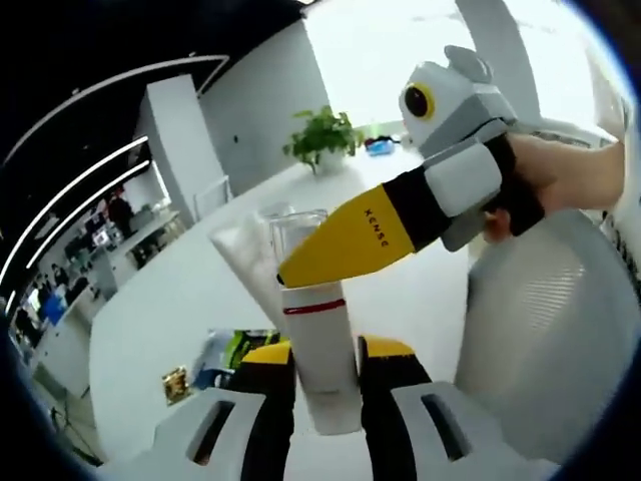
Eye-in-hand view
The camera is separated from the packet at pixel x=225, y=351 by 11in.
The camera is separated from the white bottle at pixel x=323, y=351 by 3in.
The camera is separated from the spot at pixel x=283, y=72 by 82in.
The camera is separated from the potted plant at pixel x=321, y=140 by 35in.
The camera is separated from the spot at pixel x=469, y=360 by 7in.
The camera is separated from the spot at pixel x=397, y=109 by 73in.
